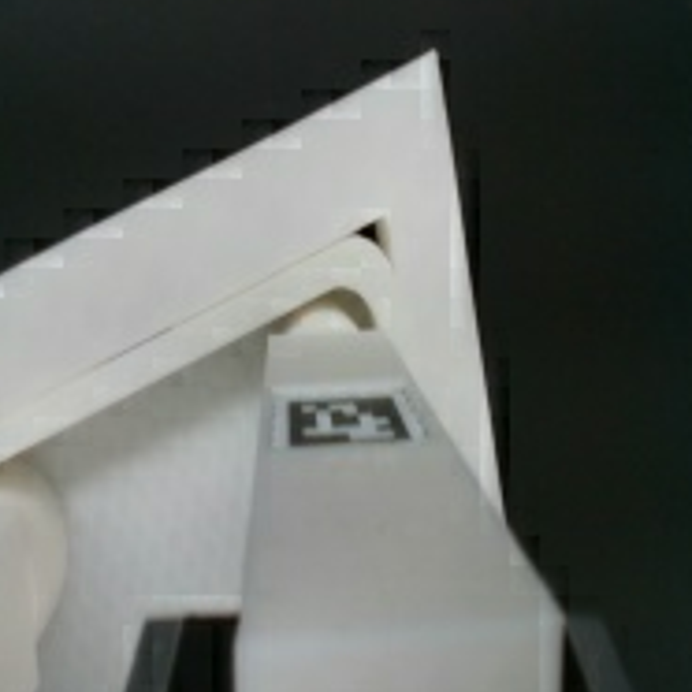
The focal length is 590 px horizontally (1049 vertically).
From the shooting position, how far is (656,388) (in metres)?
0.20

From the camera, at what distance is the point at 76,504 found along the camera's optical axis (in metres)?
0.19

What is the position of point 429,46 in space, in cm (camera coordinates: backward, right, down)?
(-18.8, 2.7, -5.4)

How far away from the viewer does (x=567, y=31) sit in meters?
0.19

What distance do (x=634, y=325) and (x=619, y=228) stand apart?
0.02 metres

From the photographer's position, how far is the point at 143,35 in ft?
0.59

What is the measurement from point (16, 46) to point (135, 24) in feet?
0.12

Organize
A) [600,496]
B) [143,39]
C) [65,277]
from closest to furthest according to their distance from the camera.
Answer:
[65,277] → [143,39] → [600,496]

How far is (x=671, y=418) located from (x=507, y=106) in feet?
0.28

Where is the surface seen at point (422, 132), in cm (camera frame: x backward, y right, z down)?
(-16.2, 2.1, -3.3)

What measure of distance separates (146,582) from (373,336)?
0.09 m

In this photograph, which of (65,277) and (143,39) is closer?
(65,277)

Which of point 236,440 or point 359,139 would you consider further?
point 236,440

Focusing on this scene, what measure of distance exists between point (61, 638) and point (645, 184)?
8.24 inches

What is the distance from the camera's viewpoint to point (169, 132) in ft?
0.60

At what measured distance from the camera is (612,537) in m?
0.21

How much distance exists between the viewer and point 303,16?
0.603 feet

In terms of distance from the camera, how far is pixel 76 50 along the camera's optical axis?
17.8 centimetres

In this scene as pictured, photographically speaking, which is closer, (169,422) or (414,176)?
(414,176)

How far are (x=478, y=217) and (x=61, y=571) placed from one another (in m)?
0.15

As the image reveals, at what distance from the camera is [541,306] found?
19.8 centimetres

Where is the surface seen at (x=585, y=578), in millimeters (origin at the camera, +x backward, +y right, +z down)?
(-209, 84, 46)

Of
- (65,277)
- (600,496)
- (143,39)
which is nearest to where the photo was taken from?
(65,277)
